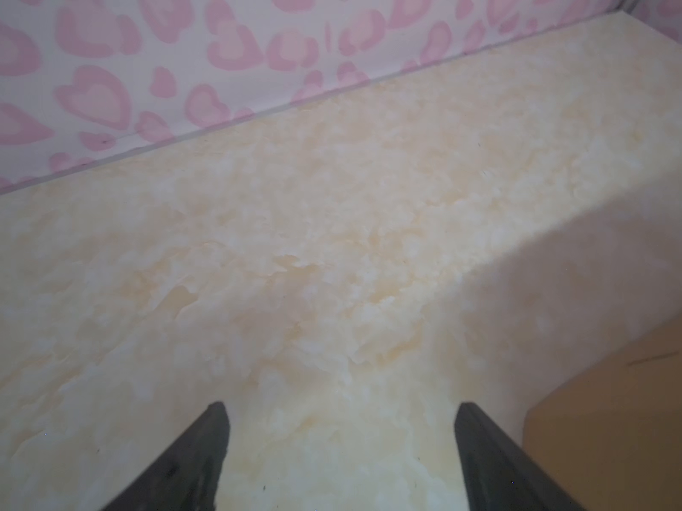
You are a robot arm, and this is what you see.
How far is the spot at (480, 37) from me, looking through this camera? Report lengths in inches. Just the number. Answer: 20
Compare the spot at (348, 364) with the spot at (427, 76): which one is closer to the camera? Answer: spot at (348, 364)
depth check: the spot at (440, 132) vs the spot at (536, 284), which is farther Answer: spot at (440, 132)
the camera and the spot at (672, 212) more than 30 in apart? Answer: No
Where along the depth axis is the spot at (310, 186), counting from the camera? Report lengths in inches. Just the number. Answer: 14
Roughly how far is the spot at (672, 212) from the spot at (348, 364) in the actual scene? Report lengths in inches. Just the number. Answer: 16
Estimate the real-world distance between the spot at (427, 76) and the spot at (310, 186). Report lengths in inches. Just the number. Answer: 11
